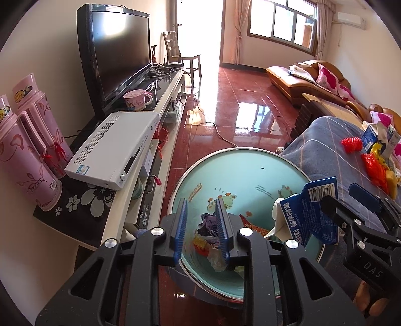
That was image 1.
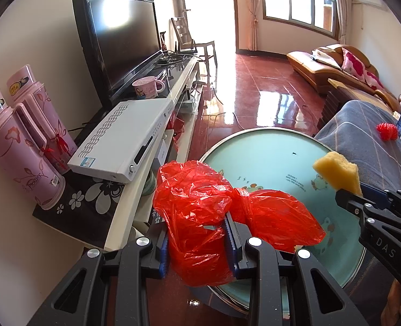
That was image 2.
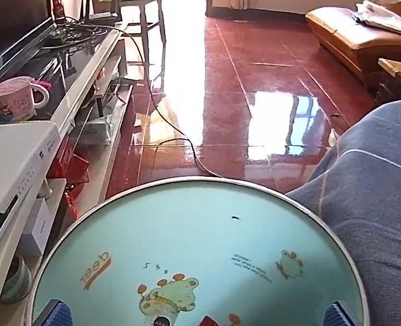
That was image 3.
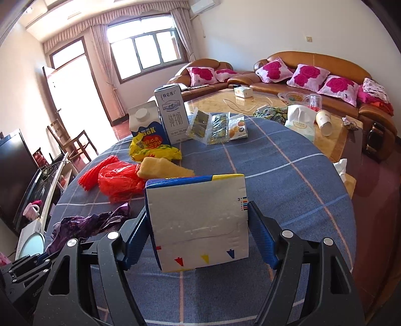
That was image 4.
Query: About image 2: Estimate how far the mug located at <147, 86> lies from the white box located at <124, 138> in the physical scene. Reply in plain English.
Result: The mug located at <147, 86> lies at a distance from the white box located at <124, 138> of about 12.4 in.
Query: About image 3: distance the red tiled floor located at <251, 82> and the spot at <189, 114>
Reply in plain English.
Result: The distance of the red tiled floor located at <251, 82> from the spot at <189, 114> is about 22.4 in.
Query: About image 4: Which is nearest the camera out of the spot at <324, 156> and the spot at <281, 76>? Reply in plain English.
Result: Of the spot at <324, 156> and the spot at <281, 76>, the shallower in depth is the spot at <324, 156>.
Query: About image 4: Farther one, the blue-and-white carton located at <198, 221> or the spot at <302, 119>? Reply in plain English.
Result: Between the blue-and-white carton located at <198, 221> and the spot at <302, 119>, the more distant from the lens is the spot at <302, 119>.
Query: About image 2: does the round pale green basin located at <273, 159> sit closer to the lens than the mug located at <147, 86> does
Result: Yes.
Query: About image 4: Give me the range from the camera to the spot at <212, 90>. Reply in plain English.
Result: From the lens, the spot at <212, 90> is about 82.4 in away.
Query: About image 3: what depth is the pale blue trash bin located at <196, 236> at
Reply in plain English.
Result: Measured from the camera, the pale blue trash bin located at <196, 236> is 12.1 in away.
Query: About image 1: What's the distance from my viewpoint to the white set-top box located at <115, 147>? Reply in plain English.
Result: From where the picture was taken, the white set-top box located at <115, 147> is about 16.0 in away.
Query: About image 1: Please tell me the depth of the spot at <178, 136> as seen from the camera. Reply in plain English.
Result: The spot at <178, 136> lies at roughly 48.5 in from the camera.
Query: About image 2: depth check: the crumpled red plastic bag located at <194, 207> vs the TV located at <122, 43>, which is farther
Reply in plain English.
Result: Of the crumpled red plastic bag located at <194, 207> and the TV located at <122, 43>, the one with the larger depth is the TV.
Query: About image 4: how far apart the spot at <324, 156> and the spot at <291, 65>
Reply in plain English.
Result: The real-world distance between the spot at <324, 156> and the spot at <291, 65> is approximately 87.7 in.
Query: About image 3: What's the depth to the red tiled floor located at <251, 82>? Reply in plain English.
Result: The distance from the camera to the red tiled floor located at <251, 82> is 79.6 in.
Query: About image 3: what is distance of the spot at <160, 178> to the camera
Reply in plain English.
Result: From the lens, the spot at <160, 178> is about 49.2 in away.
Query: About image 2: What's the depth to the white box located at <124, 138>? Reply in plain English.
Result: The image puts the white box located at <124, 138> at a depth of 16.1 in.
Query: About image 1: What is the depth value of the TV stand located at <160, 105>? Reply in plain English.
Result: Measured from the camera, the TV stand located at <160, 105> is 27.1 in away.
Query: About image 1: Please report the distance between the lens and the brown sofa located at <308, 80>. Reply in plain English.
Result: The range from the camera to the brown sofa located at <308, 80> is 61.6 in.
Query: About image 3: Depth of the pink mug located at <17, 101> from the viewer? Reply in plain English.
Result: Looking through the camera, the pink mug located at <17, 101> is about 26.3 in away.
